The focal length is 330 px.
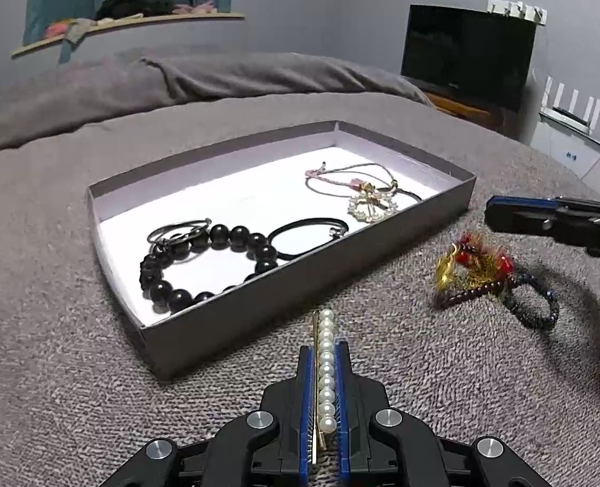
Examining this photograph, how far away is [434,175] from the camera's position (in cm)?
30.5

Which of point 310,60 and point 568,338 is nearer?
point 568,338

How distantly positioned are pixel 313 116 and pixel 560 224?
485mm

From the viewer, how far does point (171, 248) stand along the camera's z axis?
0.668 feet

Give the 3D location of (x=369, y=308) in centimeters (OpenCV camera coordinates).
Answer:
(3.7, 3.5, 17.2)

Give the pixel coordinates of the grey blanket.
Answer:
[33,323]

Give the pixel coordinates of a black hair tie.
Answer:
[310,238]

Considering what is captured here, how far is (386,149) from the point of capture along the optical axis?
34.5 cm

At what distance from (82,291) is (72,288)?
0.035 feet

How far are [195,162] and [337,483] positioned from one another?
27.8 cm

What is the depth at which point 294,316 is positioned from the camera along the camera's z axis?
0.17m

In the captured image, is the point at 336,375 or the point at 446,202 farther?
the point at 446,202

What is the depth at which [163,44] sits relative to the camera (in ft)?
5.79

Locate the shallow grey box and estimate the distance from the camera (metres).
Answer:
(230,307), 0.135 metres

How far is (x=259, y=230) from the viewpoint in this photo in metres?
0.24

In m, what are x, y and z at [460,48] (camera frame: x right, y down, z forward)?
(0.725, -0.954, 1.219)

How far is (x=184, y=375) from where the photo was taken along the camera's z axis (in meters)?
0.13

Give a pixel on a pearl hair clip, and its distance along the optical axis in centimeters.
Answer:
(326, 376), 10.5 centimeters

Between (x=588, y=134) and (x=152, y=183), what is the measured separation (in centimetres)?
142.7

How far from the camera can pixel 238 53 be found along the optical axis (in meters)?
0.72

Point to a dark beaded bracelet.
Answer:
(533,304)

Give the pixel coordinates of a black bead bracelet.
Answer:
(206, 265)

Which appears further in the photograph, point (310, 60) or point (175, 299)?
point (310, 60)
